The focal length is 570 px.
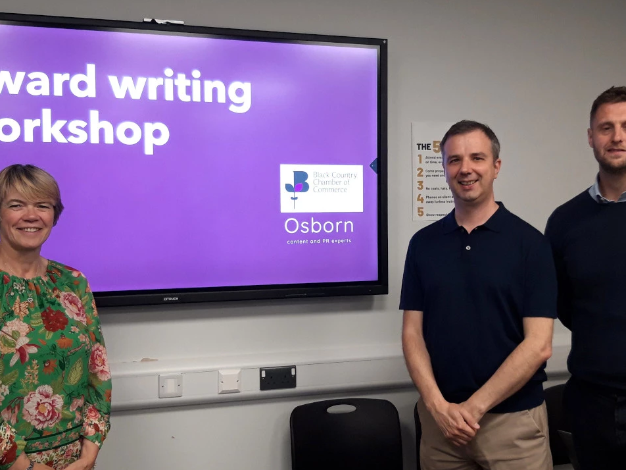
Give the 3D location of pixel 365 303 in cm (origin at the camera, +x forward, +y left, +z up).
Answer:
(257, -24, -31)

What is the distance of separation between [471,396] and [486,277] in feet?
1.16

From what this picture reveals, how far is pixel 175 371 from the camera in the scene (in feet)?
7.49

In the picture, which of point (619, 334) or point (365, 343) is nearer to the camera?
point (619, 334)

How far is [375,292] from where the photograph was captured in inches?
97.9

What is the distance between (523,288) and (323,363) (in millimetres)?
1015

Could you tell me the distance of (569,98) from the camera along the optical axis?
282 centimetres

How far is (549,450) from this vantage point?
1729 mm

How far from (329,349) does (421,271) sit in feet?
2.74

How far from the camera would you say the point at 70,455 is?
162 centimetres

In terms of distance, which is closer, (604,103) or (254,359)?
(604,103)

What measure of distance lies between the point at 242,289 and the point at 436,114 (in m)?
1.20

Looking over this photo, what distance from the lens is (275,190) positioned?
7.88 feet

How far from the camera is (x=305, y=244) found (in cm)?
244

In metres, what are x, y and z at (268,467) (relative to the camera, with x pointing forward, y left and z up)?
(2.46, 0.19, -1.00)

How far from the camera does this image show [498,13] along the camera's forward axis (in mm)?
2714

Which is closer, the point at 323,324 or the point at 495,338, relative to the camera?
the point at 495,338

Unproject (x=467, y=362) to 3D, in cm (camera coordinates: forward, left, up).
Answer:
(171, -46, -38)

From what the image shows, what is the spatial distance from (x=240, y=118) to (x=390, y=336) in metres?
1.17

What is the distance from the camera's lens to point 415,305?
188 centimetres

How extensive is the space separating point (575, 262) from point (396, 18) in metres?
1.38
